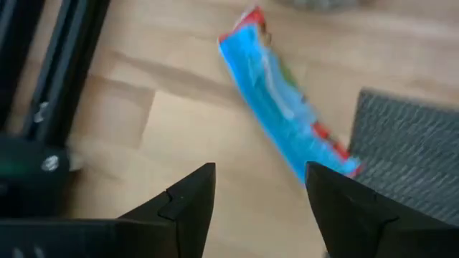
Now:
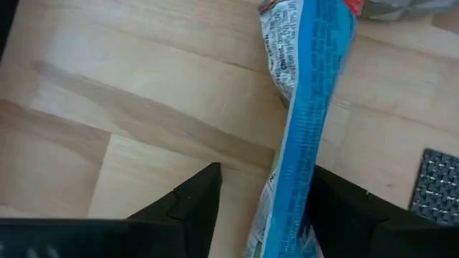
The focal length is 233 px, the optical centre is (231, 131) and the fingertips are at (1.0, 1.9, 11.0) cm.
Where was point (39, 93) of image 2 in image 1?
[115, 69]
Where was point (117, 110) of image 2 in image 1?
[160, 76]
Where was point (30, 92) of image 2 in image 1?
[110, 69]
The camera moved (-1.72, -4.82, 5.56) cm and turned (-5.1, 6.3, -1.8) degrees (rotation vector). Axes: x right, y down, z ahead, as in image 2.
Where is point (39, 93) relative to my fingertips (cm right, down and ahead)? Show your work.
In image 1: (115, 69)
Lens distortion: small
Corrected for the turn = (115, 69) rotated by (5.1, -6.3, 1.8) degrees = (79, 37)
Shift in y = 37 - 93 = -56 px
Pixels from centre = 37 - 131 = -94 px
Depth = (focal length * move down - pixels from centre * move ahead) / shift = (233 * (-4.82) - (-94) * 5.56) / (-56) = (-1123.06 - (-522.64)) / (-56) = -600.42 / (-56) = 10.7 cm
Right of the camera: about -9.0 cm
Down from the camera: about -1.8 cm
Offset = (right, down, depth) - fingertips = (-9.0, -1.8, 10.7) - (1.0, 1.9, 11.0) = (-10.0, -3.7, -0.3) cm
Between the fingers? no
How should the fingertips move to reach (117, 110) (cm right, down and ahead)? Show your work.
In image 1: (160, 76)
Lens distortion: small
Corrected for the turn = (160, 76) rotated by (5.1, -6.3, 1.8) degrees = (131, 48)
Shift in y = 48 - 110 = -62 px
Pixels from centre = 48 - 131 = -83 px
Depth = (focal length * move down - pixels from centre * move ahead) / shift = (233 * (-4.82) - (-83) * 5.56) / (-62) = (-1123.06 - (-461.48)) / (-62) = -661.58 / (-62) = 10.7 cm
Right of the camera = (x - centre x) * depth / focal length = (117 - 231) * 10.7 / 233 = -5.2 cm
Down from the camera = (y - centre y) * depth / focal length = (110 - 131) * 10.7 / 233 = -1.0 cm
Offset = (right, down, depth) - fingertips = (-5.2, -1.0, 10.7) - (1.0, 1.9, 11.0) = (-6.2, -2.9, -0.3) cm
Between the fingers? no
